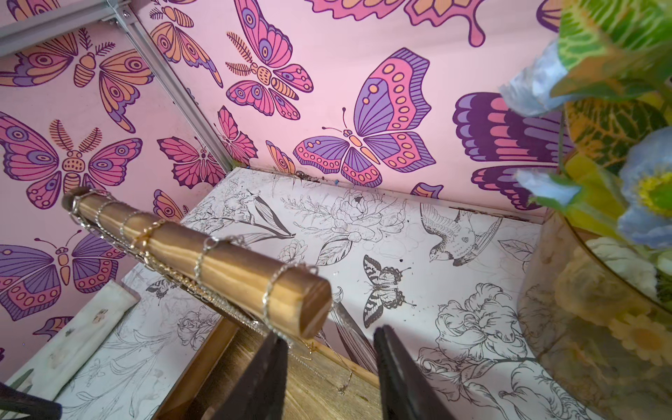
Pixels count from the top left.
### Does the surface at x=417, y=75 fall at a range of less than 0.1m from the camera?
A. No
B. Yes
A

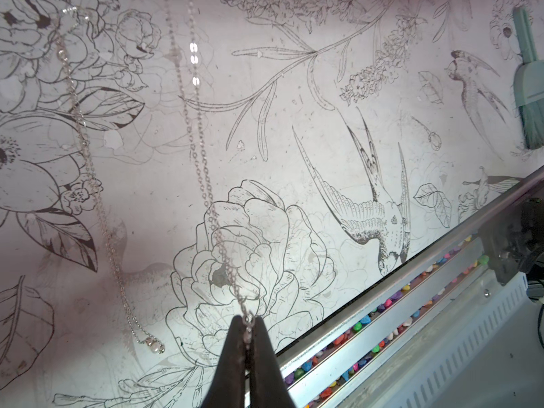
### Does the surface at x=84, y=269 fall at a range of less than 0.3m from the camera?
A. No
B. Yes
B

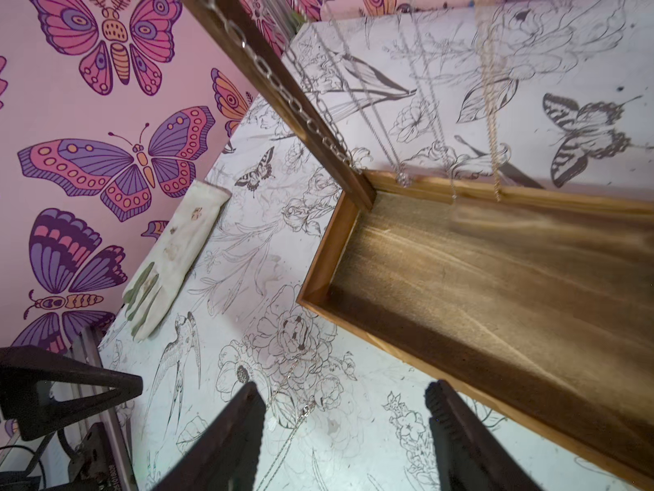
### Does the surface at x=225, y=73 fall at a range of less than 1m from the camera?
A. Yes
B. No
A

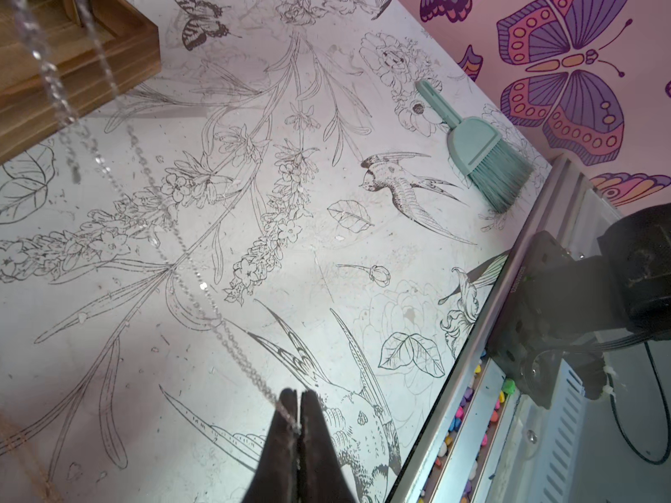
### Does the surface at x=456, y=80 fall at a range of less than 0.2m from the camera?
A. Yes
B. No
B

